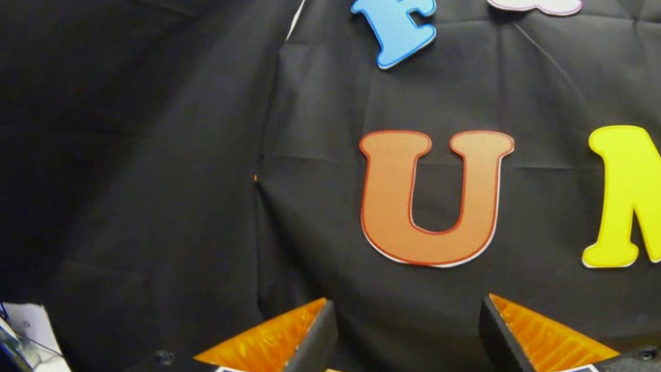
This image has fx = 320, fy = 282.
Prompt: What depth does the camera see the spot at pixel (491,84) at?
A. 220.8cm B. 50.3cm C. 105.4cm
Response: B. 50.3cm

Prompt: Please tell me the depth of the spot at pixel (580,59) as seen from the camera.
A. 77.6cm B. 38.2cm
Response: B. 38.2cm

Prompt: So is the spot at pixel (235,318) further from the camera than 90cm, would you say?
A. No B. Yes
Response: A. No

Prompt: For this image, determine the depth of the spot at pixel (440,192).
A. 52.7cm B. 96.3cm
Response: A. 52.7cm

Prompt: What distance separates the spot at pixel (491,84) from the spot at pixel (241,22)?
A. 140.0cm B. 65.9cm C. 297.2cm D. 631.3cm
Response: B. 65.9cm

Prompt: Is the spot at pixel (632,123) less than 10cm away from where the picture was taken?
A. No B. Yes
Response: A. No

